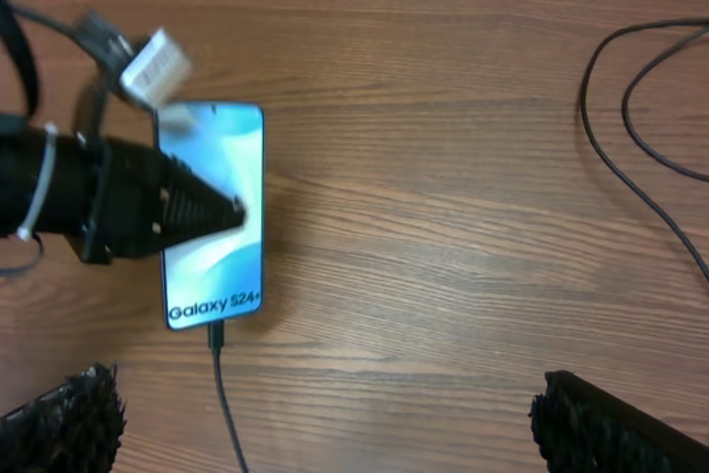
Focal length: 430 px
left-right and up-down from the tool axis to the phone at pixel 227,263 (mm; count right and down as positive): [-85, 83]
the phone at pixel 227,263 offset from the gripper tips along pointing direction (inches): 8.3
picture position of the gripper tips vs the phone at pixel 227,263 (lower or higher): lower
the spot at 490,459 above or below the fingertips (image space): below
